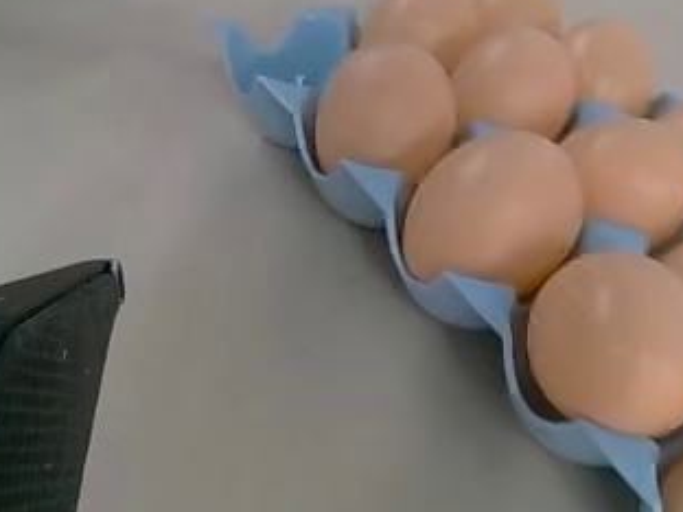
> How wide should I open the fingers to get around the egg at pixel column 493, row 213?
around 1.8 inches
